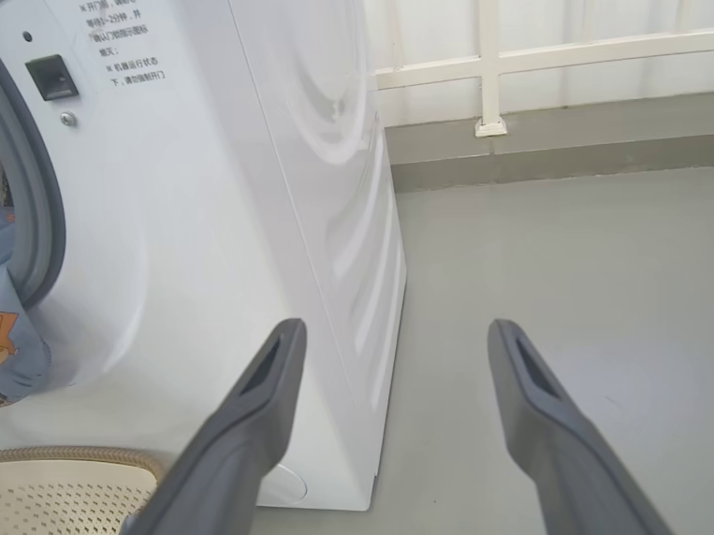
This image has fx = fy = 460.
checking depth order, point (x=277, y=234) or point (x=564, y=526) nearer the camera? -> Point (x=564, y=526)
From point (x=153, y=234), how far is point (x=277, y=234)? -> About 74 millimetres
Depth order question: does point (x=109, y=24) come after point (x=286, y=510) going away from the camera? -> No
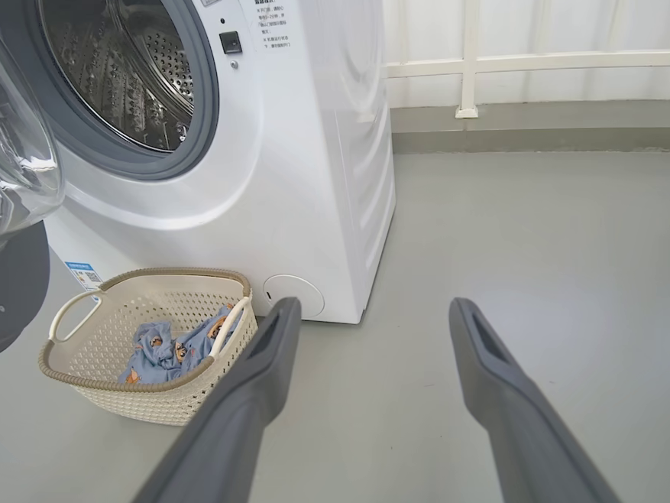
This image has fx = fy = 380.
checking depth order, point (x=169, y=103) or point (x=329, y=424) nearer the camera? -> Point (x=329, y=424)
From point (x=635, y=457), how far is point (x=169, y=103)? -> About 820 millimetres
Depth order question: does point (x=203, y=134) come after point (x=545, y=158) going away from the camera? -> No
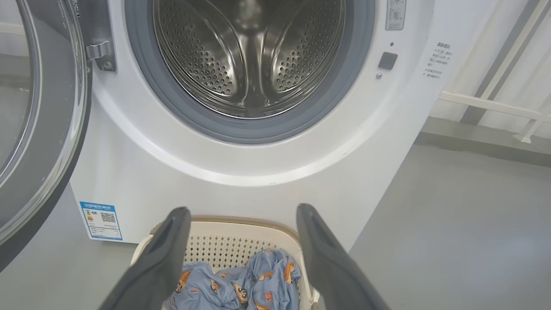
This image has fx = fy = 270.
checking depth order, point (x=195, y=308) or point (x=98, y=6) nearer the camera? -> Point (x=98, y=6)
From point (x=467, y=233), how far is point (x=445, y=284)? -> About 257 millimetres
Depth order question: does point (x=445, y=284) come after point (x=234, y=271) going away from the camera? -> Yes
